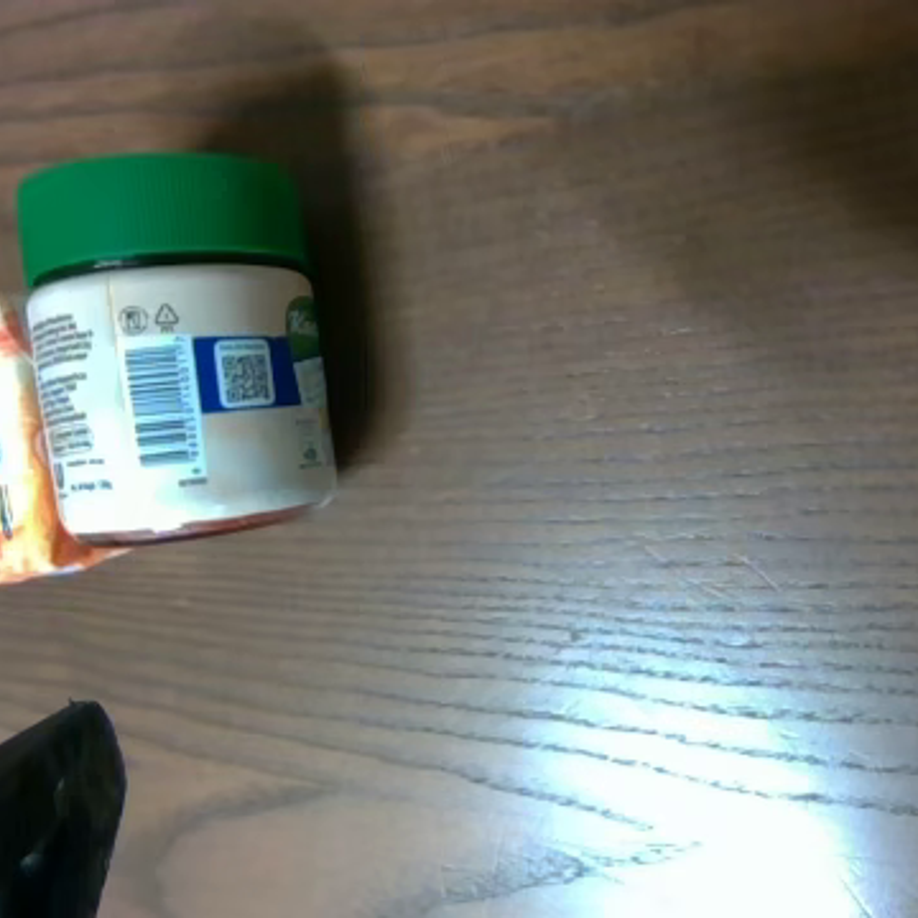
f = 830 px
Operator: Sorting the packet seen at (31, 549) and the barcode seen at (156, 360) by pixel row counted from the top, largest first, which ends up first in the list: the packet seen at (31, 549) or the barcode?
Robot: The packet.
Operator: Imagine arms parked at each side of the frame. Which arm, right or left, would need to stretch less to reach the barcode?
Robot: Left.
